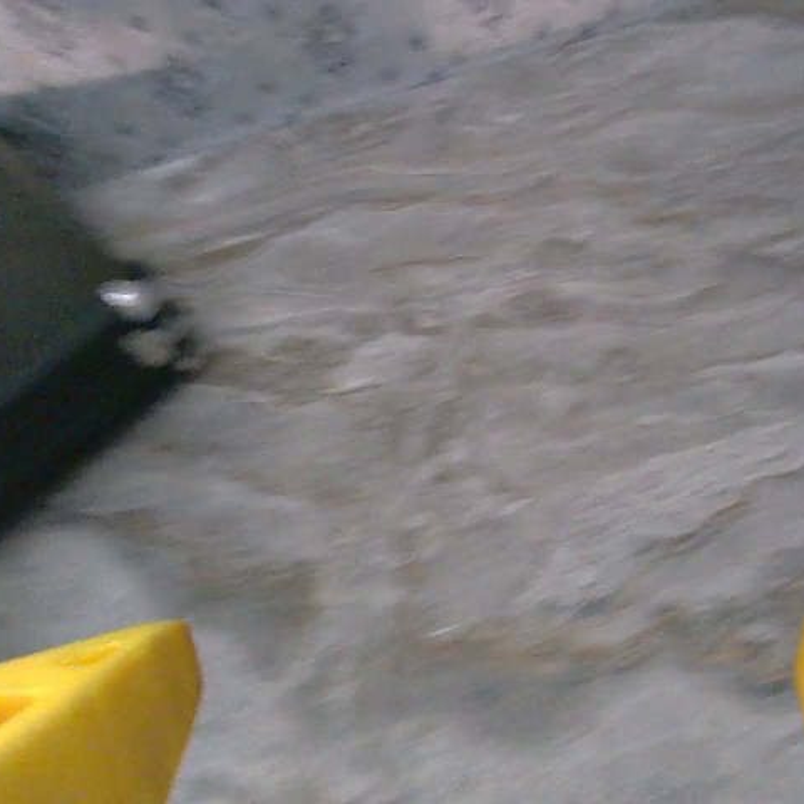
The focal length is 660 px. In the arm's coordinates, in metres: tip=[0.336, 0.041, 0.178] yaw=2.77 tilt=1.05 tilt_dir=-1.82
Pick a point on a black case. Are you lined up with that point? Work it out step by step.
Black case: pixel (71, 339)
Spot straight below the gripper: (604, 760)
Gap right in the image ≈ -0.224 m
Gap up in the image ≈ 0.177 m
Image right, in the arm's axes = (cos(yaw), sin(yaw)) = (cos(2.77), sin(2.77)) = (-0.932, 0.363)
Image up, in the arm's axes = (-sin(yaw), cos(yaw)) = (-0.363, -0.932)
Move = gap right × image right + gap up × image up = -0.224 × (-0.932, 0.363) + 0.177 × (-0.363, -0.932) = (0.145, -0.246) m
Target = tip + move = (0.336, 0.041) + (0.145, -0.246) = (0.481, -0.205) m
Length of the move = √(0.145² + (-0.246)²) = 0.286 m
Lined up (within 0.02 m)? 0.286 ≥ 0.02, so no
